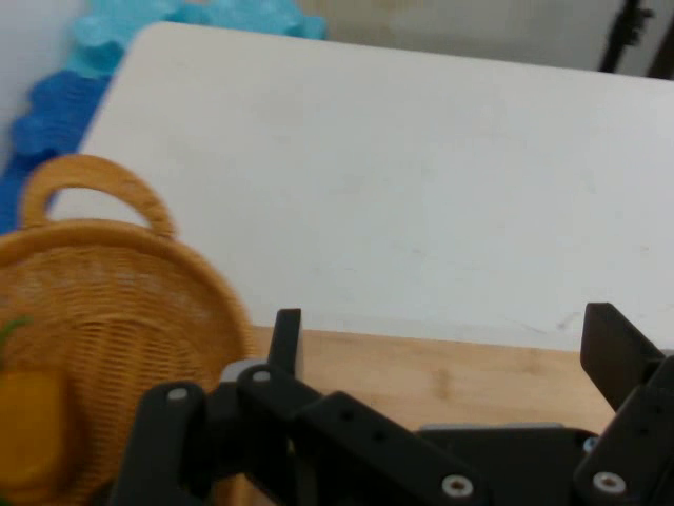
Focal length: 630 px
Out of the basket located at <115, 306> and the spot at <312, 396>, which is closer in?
The spot at <312, 396>.

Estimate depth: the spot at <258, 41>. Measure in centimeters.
About 65.6 cm.

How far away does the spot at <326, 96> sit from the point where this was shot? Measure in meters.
About 0.614 m.

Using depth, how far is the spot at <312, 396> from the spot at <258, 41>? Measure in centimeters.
About 58.7 cm.

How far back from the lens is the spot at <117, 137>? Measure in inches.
About 23.5 in.

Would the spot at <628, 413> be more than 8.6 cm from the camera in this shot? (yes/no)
Yes.

